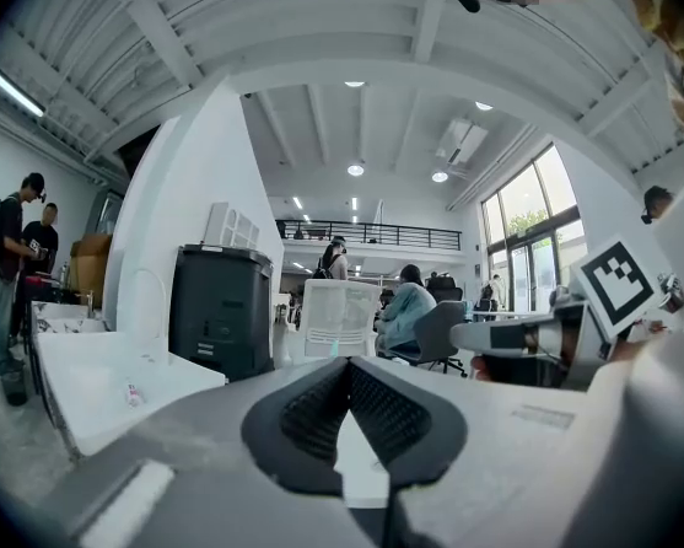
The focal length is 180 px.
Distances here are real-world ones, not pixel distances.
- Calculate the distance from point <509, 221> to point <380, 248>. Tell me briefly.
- Measured in 3D, the distance from point <509, 221> to point <380, 248> is 3.79m.
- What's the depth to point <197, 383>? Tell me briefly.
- The depth of point <197, 383> is 0.44m.
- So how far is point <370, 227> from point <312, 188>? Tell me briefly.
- The distance of point <370, 227> from point <312, 188> is about 2.46m.
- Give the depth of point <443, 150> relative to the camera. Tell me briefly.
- The range from the camera to point <443, 150> is 4.07m.
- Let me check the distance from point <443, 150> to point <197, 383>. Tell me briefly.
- From point <443, 150> to point <197, 383> it is 6.08m.
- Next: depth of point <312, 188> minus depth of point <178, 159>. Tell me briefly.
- Point <312, 188> sits deeper in the scene than point <178, 159>, by 5.34m.
